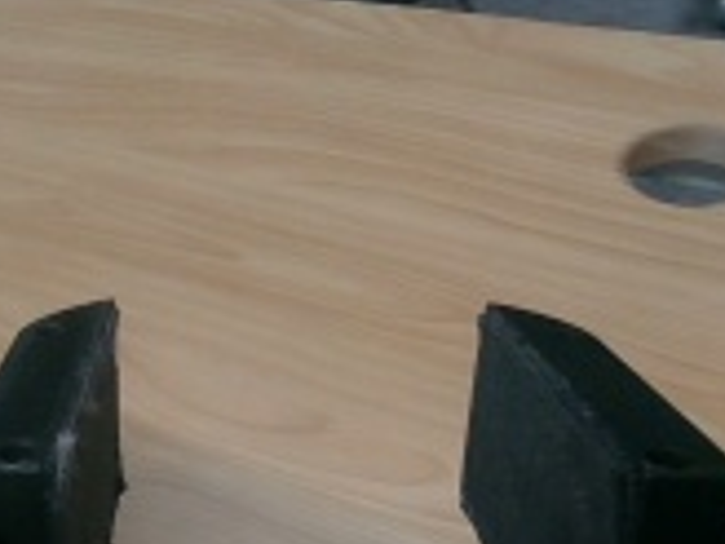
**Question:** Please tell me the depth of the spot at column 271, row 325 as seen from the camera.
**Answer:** Looks like 35.1 cm.

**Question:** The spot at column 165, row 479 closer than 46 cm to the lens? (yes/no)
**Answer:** yes

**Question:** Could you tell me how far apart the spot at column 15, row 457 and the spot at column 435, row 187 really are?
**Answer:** It comes to 33.5 cm.

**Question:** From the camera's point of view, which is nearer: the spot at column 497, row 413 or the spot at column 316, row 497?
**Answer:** That's the spot at column 497, row 413.

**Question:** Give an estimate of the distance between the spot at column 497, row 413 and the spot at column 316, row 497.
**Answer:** My estimate is 20.4 cm.

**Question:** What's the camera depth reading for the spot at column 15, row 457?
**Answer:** It's 6.8 cm away.

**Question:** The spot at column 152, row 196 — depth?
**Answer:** The camera is 41.7 cm from the spot at column 152, row 196.

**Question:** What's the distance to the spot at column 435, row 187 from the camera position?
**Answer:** The spot at column 435, row 187 sits about 39.6 cm away.

